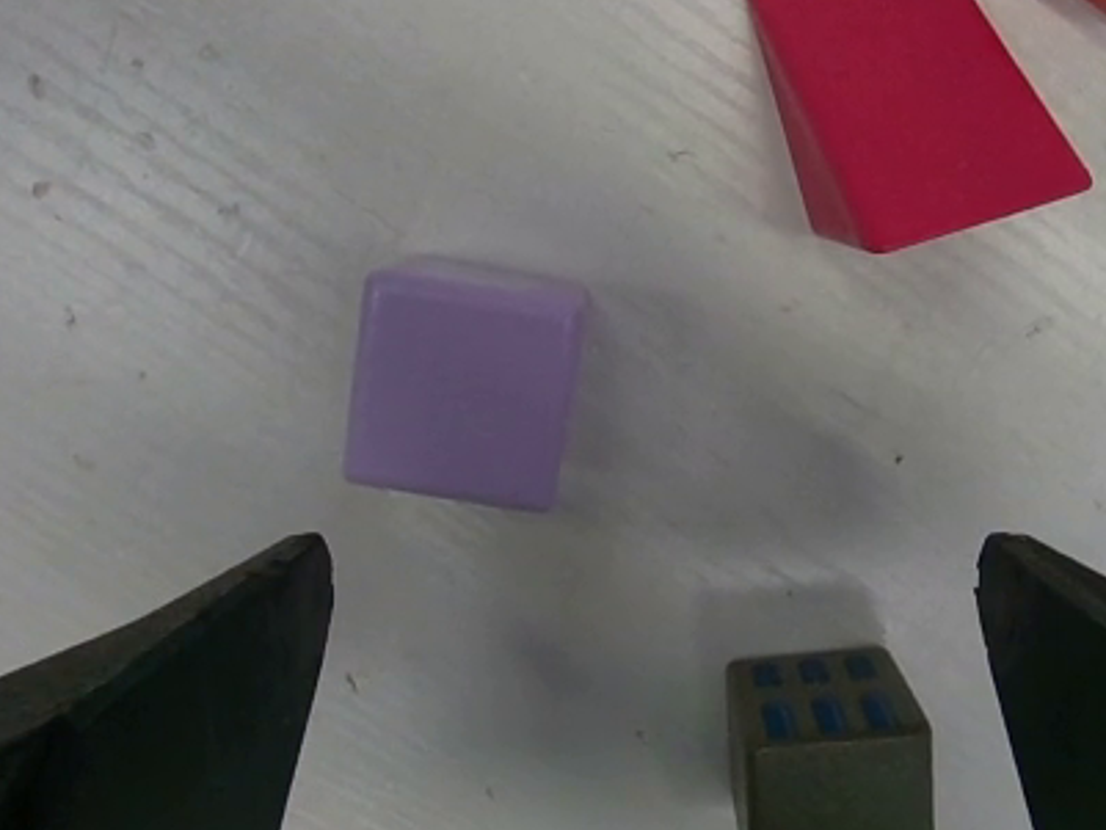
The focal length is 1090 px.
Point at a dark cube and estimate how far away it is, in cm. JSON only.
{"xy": [828, 732], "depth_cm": 16.1}
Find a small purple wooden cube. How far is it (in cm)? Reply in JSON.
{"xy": [467, 359], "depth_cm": 14.5}
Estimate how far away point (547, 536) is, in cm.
18.1
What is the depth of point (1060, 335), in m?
0.178
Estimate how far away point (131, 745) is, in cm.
9.3
